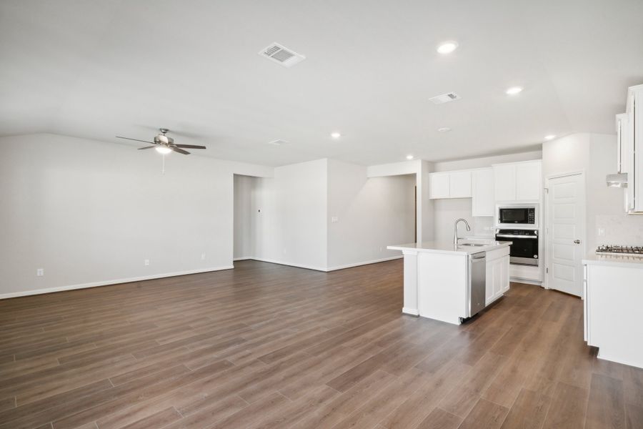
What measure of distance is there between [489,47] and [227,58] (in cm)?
221

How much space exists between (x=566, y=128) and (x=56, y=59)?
21.4 ft

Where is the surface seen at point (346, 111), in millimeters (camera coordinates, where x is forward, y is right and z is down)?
(4016, 333, -1387)

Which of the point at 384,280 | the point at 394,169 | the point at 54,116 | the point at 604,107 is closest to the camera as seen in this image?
the point at 604,107

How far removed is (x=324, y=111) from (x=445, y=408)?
11.3ft

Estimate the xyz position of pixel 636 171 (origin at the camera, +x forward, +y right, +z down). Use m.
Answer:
(2.64, 2.80, -0.38)

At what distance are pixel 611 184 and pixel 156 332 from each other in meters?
5.17

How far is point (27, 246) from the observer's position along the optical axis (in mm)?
5055

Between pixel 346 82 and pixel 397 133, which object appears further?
pixel 397 133

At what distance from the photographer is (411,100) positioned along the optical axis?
11.8 ft

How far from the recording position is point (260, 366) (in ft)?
8.70

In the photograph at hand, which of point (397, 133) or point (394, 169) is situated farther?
point (394, 169)

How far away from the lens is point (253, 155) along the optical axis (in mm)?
6984

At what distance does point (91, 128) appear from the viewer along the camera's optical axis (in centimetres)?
487

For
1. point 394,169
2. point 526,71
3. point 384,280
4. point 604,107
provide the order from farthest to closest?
1. point 394,169
2. point 384,280
3. point 604,107
4. point 526,71

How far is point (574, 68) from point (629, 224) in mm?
3136

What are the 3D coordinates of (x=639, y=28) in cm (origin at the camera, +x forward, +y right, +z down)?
(204, 218, -128)

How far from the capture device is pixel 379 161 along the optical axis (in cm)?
764

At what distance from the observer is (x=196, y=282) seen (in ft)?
19.8

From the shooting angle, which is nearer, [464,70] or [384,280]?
[464,70]

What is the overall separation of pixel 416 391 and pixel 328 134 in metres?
4.01

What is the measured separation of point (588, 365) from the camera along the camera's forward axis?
8.79 feet

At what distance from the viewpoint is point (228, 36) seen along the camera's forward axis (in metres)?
2.28
